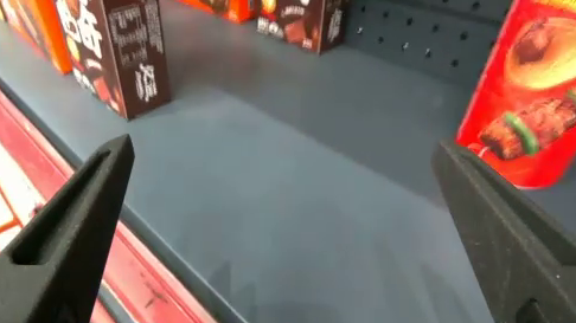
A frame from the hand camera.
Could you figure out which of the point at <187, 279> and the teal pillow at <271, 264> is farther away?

Not visible.

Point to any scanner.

Not in the image.

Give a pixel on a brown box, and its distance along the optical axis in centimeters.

<112, 30>, 26.2 cm

